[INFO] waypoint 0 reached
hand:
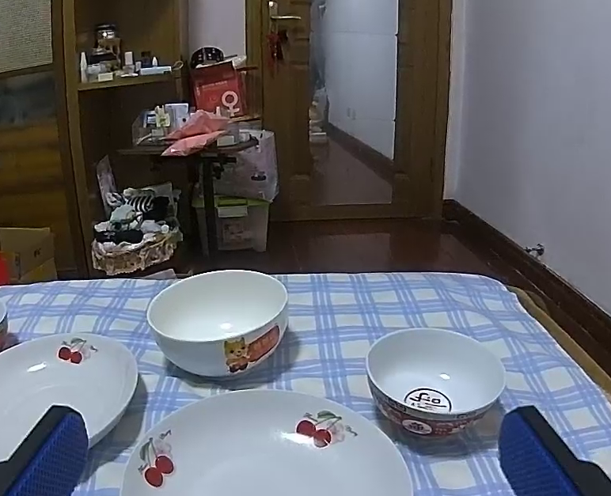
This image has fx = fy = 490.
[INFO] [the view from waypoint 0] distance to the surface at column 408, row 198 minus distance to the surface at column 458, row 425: 6.2 ft
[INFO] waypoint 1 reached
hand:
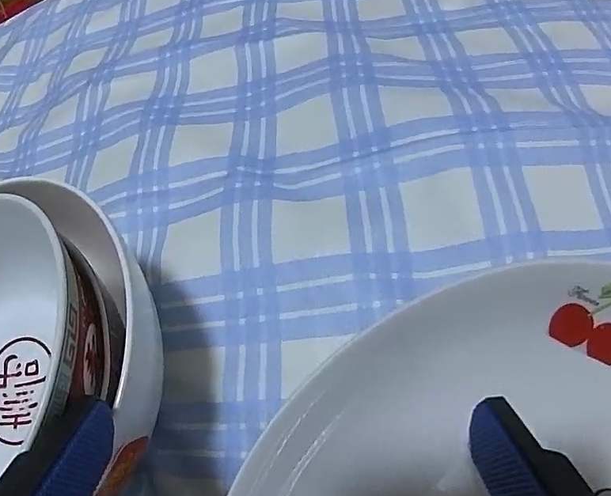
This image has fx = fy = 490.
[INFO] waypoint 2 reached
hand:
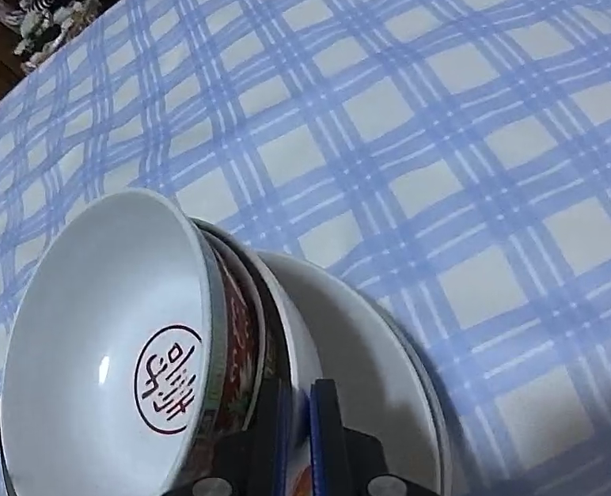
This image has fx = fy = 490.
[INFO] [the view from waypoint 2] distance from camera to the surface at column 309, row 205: 0.7 ft
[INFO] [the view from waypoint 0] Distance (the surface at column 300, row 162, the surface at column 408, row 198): 1.7 ft
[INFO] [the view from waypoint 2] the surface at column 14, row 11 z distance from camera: 3.8 ft
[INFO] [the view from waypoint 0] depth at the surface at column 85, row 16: 4.3 ft
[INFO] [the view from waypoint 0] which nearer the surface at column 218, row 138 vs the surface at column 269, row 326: The surface at column 269, row 326
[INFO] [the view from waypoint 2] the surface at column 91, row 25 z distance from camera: 1.4 ft
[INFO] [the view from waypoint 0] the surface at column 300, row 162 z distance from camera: 6.8 ft
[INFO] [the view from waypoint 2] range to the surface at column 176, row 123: 1.0 ft
